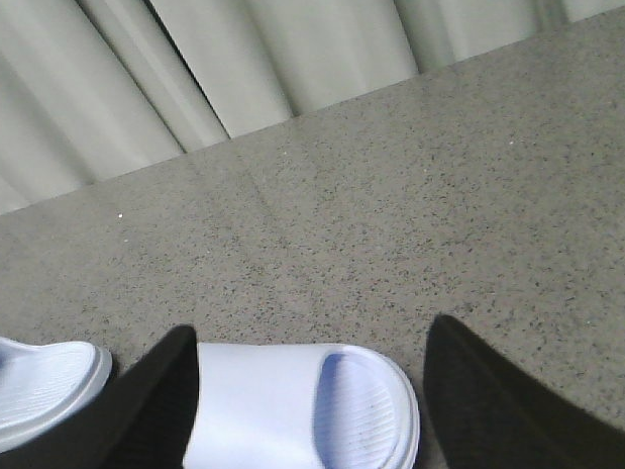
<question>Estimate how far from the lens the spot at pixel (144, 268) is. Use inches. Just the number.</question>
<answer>19.8</answer>
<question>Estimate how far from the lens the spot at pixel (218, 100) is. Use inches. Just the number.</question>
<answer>25.2</answer>
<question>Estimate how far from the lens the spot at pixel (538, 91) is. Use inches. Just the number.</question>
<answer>18.1</answer>
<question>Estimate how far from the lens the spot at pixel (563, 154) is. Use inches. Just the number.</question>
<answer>15.1</answer>
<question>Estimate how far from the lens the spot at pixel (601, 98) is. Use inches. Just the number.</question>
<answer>16.3</answer>
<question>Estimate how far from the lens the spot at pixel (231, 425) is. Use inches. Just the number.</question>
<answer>10.0</answer>
